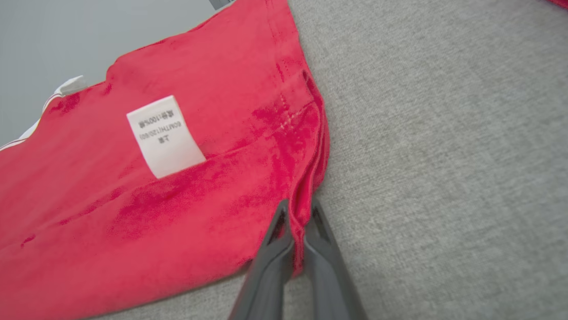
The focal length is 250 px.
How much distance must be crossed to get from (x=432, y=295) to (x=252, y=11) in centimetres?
21.0

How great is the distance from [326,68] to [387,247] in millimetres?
95

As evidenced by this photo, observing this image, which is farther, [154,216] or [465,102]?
[154,216]

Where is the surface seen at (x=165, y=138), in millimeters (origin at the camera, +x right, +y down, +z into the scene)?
(-49, -9, 107)

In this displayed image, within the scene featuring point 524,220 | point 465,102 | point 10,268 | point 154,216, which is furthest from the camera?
point 10,268

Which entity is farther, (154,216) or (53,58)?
(53,58)

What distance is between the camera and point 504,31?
105mm

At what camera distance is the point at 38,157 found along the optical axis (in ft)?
0.69

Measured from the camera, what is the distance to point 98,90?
0.789 ft

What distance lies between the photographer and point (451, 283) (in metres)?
0.07

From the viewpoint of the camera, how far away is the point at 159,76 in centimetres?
19.7

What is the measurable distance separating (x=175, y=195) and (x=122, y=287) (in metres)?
0.04

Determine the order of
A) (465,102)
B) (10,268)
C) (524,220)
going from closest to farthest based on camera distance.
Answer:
(524,220) < (465,102) < (10,268)

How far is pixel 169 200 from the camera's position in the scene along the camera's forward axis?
121 millimetres

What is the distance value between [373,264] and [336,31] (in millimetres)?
131

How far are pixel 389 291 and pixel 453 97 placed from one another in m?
0.08

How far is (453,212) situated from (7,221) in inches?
10.47

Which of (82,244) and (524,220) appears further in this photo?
(82,244)

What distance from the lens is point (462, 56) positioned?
0.11 m

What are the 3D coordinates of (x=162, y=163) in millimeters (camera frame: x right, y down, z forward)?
(-54, 2, 113)

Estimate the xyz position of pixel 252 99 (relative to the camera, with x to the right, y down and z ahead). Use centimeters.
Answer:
(-1.7, -3.3, 13.9)

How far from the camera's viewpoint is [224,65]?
0.559 ft

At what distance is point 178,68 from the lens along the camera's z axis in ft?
0.64
